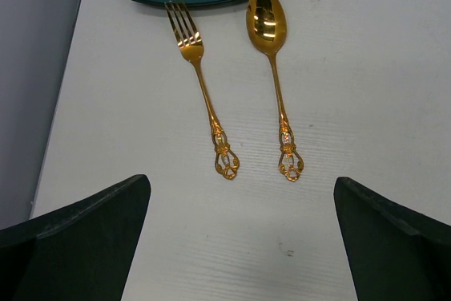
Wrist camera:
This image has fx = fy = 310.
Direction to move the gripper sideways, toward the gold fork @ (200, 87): left.
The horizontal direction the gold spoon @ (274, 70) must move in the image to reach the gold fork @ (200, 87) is left.
